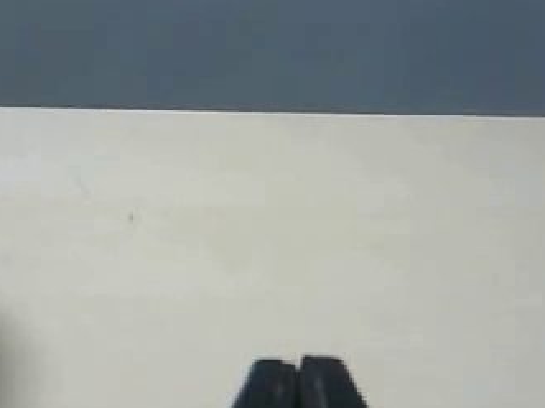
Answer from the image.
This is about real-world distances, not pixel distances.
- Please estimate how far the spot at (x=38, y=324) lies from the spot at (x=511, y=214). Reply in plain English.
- It's about 31.1 centimeters.
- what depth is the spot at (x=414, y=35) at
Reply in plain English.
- About 94.6 centimeters.
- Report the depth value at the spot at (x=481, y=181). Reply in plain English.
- Roughly 58.6 centimeters.
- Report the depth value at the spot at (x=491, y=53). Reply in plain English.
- The depth is 96.8 centimeters.
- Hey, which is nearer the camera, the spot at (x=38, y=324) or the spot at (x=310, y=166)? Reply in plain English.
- Pretty sure it's the spot at (x=38, y=324).
